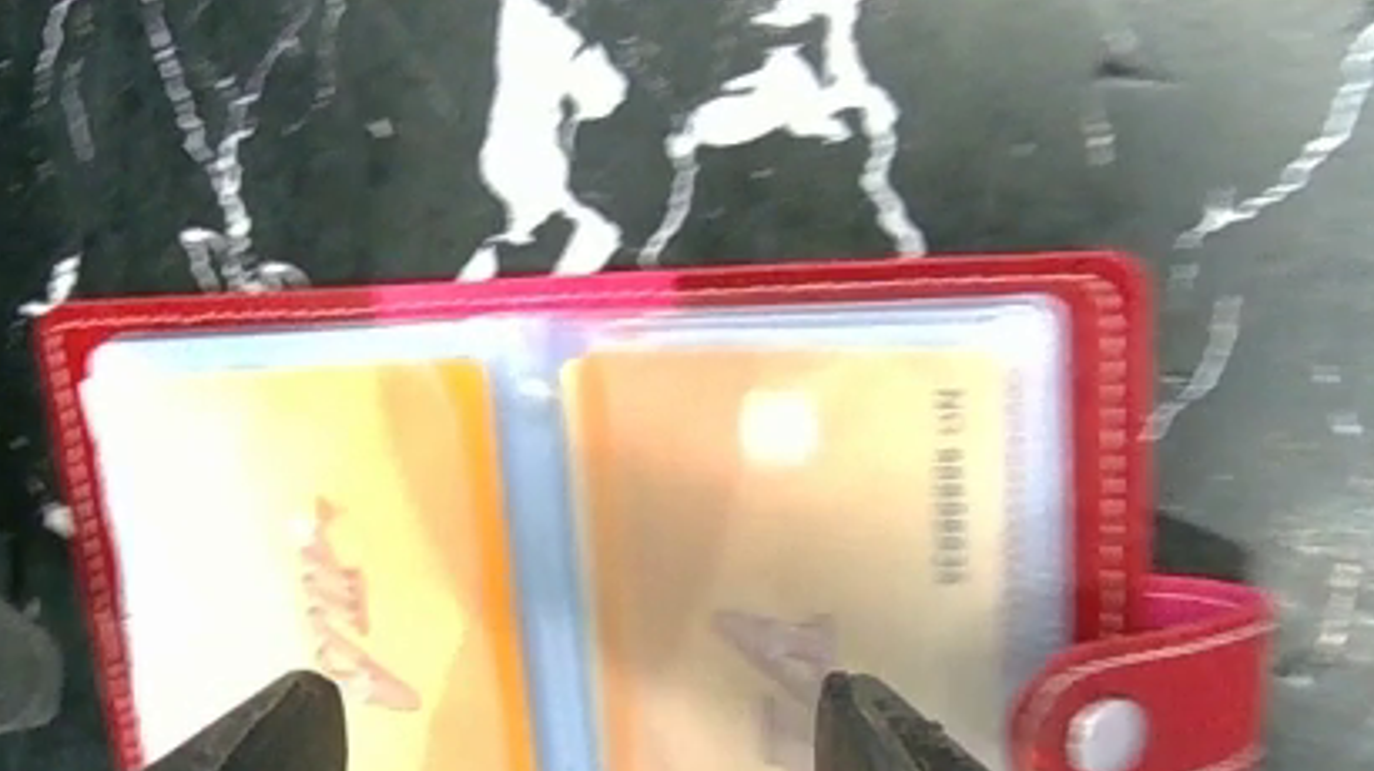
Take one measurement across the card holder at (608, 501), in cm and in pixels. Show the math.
Real size ≈ 17.1 cm
Opposite edges: (99, 658), (1256, 597)
Size in the image = √((1256 - 99)² + (658 - 597)²) = 1159 px
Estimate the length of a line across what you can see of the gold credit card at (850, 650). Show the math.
Real size ≈ 5.4 cm
Opposite edges: (594, 650), (1003, 650)
Size in the image = 1003 - 594 = 409 px
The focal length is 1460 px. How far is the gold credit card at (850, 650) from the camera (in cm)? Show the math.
Depth = focal length · real size / size in the image = 1460 · 5.4 / 409 = 19.3 cm
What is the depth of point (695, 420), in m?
0.18
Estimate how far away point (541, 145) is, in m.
0.19
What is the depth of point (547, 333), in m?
0.19
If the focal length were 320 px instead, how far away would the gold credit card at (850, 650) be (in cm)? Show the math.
Depth = focal length · real size / size in the image = 320 · 5.4 / 409 = 4.2 cm
